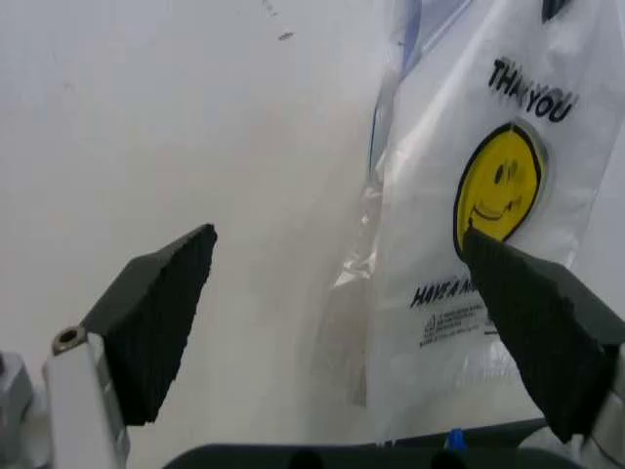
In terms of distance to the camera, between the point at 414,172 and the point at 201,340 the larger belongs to the point at 201,340.
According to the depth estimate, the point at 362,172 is 328 mm from the camera.
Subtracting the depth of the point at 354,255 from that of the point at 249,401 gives 62 mm.
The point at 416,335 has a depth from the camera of 324 mm.
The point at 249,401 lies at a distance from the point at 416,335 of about 209 mm.
